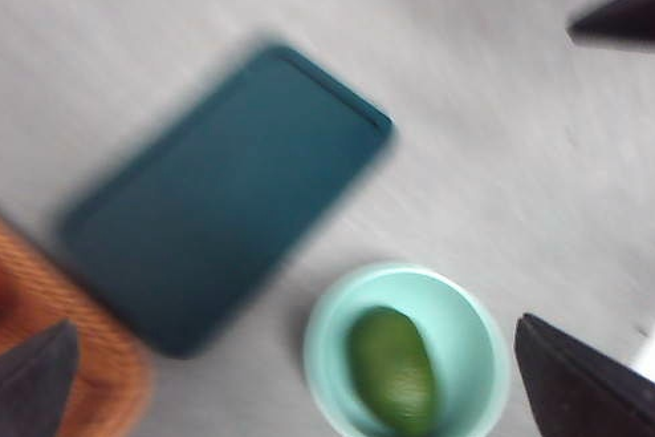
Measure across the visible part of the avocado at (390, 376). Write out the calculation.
Physical size ≈ 5.0 cm
Edges: (357, 389), (429, 363)
Apparent size = √((429 − 357)² + (389 − 363)²) = 77 px
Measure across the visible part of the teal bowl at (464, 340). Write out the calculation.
Physical size ≈ 12.2 cm
Edges: (338, 432), (472, 297)
Apparent size = √((472 − 338)² + (432 − 297)²) = 190 px
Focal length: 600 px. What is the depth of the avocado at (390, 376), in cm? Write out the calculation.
Distance from the camera = focal length × physical size ÷ apparent size = 600 × 5.0 ÷ 77 = 39.0 cm
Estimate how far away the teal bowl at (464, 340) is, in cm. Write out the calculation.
Distance from the camera = focal length × physical size ÷ apparent size = 600 × 12.2 ÷ 190 = 38.5 cm
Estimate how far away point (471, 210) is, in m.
0.487
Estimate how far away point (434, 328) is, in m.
0.421
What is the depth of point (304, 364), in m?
0.437
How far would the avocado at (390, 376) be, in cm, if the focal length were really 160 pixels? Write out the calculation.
Distance from the camera = focal length × physical size ÷ apparent size = 160 × 5.0 ÷ 77 = 10.4 cm
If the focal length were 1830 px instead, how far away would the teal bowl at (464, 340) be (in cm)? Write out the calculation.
Distance from the camera = focal length × physical size ÷ apparent size = 1830 × 12.2 ÷ 190 = 117.5 cm
